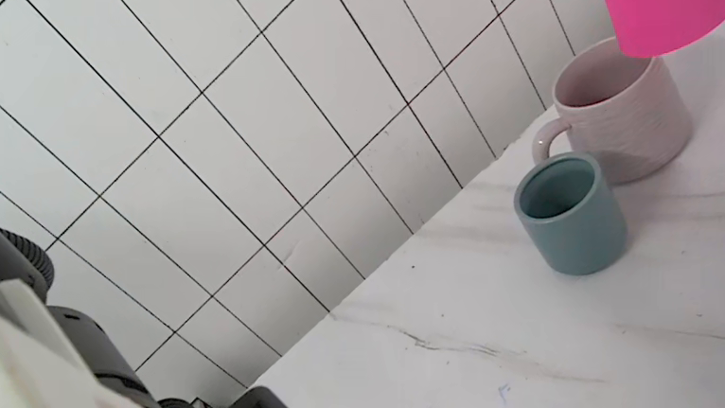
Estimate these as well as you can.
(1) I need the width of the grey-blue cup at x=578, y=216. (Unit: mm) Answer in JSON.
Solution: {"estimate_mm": 71}
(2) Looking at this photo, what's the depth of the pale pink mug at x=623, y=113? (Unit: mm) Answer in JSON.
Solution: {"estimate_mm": 537}
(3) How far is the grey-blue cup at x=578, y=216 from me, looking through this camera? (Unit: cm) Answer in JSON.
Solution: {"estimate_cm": 50.7}
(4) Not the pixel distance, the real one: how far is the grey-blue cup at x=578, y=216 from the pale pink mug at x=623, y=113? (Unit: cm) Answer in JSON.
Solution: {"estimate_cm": 10.2}
